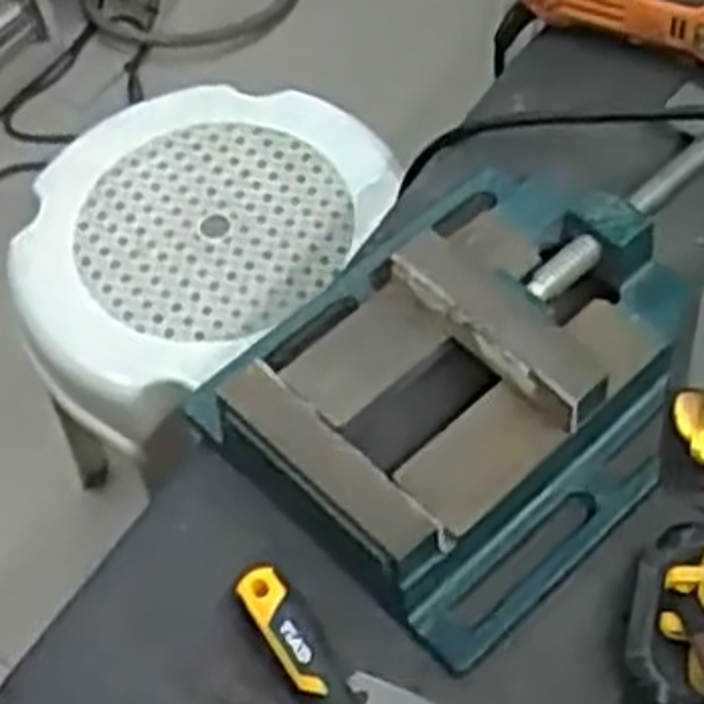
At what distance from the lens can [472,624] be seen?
473mm

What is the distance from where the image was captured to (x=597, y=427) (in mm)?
495

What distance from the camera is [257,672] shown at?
0.476m

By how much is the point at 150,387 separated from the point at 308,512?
45.3cm

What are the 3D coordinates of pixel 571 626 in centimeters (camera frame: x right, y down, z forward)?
(8.3, 10.4, 47.5)

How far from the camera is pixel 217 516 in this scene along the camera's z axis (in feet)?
1.669

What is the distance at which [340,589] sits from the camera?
492mm

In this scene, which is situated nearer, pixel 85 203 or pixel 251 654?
pixel 251 654

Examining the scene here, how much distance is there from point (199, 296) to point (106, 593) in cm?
49.4

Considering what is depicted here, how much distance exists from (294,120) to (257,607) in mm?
655

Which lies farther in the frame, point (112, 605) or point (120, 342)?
point (120, 342)

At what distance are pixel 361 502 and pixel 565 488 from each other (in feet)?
0.293

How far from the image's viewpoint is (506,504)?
0.476m

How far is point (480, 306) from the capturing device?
49.6 centimetres

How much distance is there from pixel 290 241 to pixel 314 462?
54.7cm

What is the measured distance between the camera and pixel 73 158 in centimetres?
104.3

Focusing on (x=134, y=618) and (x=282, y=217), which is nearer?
(x=134, y=618)

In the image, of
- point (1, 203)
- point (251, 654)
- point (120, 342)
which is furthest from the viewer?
point (1, 203)

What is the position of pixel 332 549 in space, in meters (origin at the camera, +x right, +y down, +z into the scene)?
(-0.007, 0.077, 0.498)

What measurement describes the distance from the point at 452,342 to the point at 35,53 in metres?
1.340

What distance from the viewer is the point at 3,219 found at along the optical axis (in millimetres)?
1501

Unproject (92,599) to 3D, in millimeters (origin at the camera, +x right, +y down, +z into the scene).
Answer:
(-99, 96, 506)

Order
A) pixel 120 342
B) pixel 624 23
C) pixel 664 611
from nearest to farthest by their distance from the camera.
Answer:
pixel 664 611, pixel 624 23, pixel 120 342
